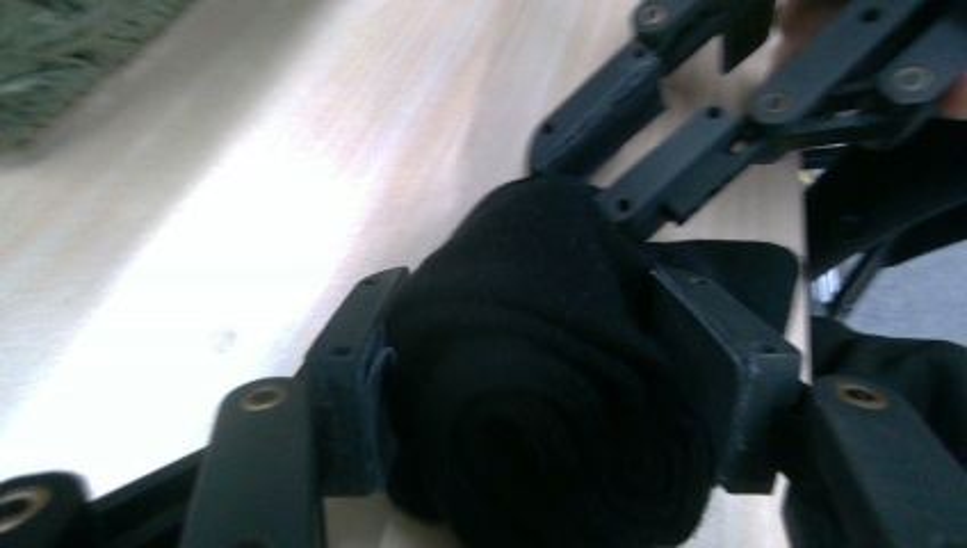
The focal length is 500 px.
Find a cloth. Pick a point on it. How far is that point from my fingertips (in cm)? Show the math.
Where the fingertips would meet: pixel (529, 302), depth ≈ 11.2 cm
Cloth: pixel (559, 453), depth ≈ 7.2 cm
Forward = object depth - fingertip depth = 7.2 - 11.2 = -4.0 cm
Right of the fingertips ≈ 0.1 cm
Down from the fingertips ≈ 2.0 cm
Distance = √(forward² + right² + down²) = √((-4.0)² + 0.1² + 2.0²) = 4.5 cm
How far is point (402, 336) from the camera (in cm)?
7.8
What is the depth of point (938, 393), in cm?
19.3
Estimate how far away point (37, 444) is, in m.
0.079
